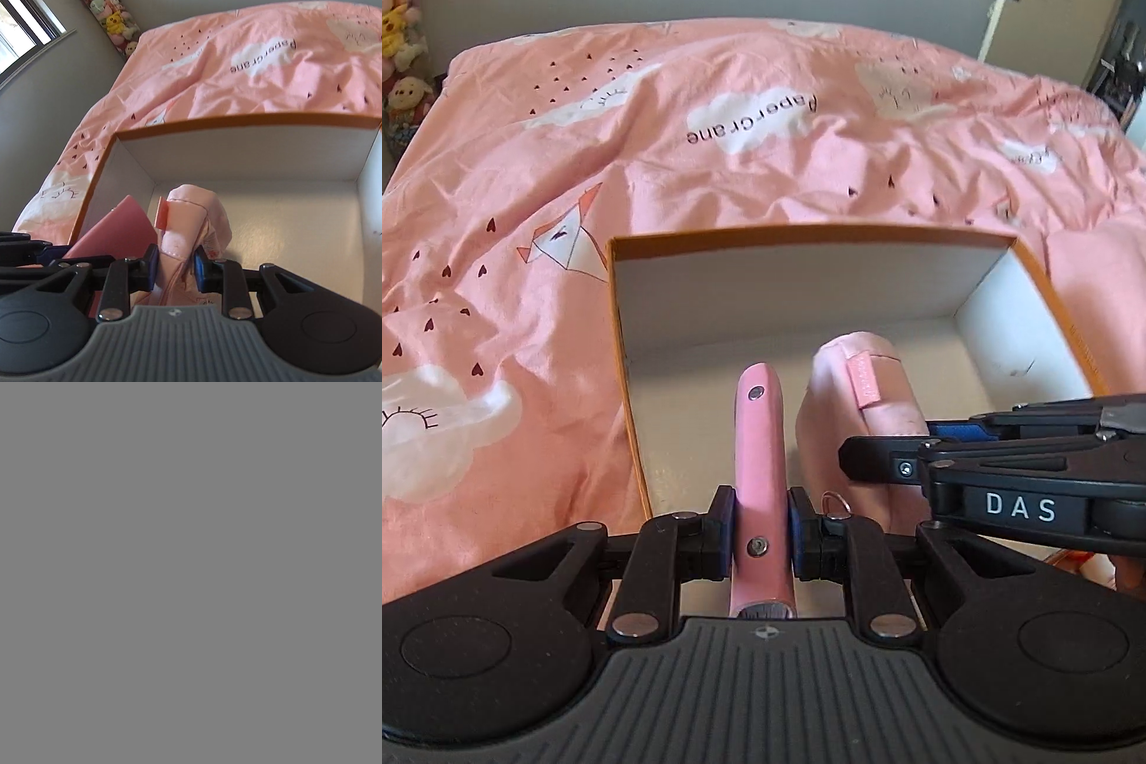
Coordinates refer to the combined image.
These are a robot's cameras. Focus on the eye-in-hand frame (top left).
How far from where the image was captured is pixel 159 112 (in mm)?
441

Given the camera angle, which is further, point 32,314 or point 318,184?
point 318,184

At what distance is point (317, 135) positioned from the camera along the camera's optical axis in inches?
7.22

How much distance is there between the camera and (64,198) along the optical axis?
33.0 cm

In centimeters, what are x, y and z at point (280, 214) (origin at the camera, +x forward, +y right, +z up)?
(24.6, 10.6, -2.8)

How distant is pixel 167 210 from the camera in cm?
14.0

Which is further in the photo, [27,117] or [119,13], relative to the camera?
[119,13]

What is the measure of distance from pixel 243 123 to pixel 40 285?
195 mm

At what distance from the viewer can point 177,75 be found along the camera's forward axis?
0.492 meters

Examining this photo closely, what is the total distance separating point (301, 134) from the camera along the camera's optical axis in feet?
0.616

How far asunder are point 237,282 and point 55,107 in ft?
5.197

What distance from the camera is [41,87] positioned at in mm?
1089

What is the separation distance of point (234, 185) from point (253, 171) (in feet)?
0.120

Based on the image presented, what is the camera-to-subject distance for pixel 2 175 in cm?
91.8

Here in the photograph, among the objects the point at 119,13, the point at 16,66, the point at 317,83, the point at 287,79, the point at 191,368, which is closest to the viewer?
the point at 191,368

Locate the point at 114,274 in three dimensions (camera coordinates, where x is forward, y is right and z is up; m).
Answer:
(0.081, -0.031, -0.034)

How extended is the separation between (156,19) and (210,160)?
1.866m
